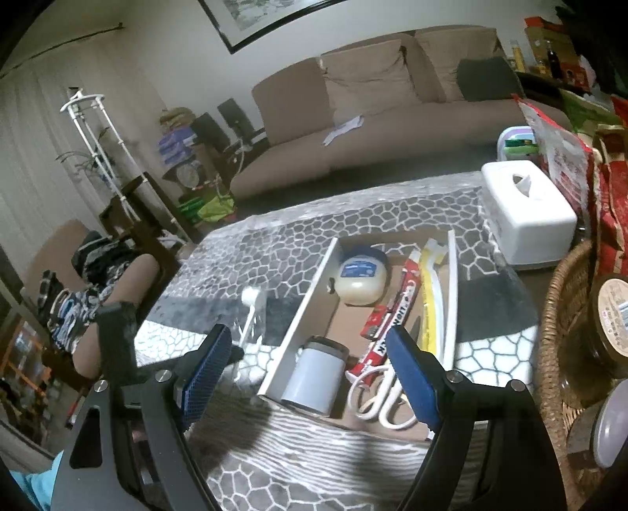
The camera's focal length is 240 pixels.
- Okay, the yellow pack near (427, 290) versus the brown sofa near (372, 130): which one's closer to the camera?
= yellow pack
- Okay, the open cardboard box near (302, 310) versus the white cup near (314, 373): which one's closer to the camera?
= white cup
- Okay, point (272, 284) versus point (343, 262): which one's closer to the camera?
= point (343, 262)
- Okay, point (466, 365) versus the petroleum jelly jar near (360, 278): which one's closer to the camera?
= point (466, 365)
- Okay, point (282, 201) versus point (365, 423): which one's closer to the camera?
= point (365, 423)
- distance from camera to point (413, 374), in cm? Digits only.
= 7.9
- Estimate how far from the lens point (437, 387) is. Answer in cm. Digits only.
= 6.3
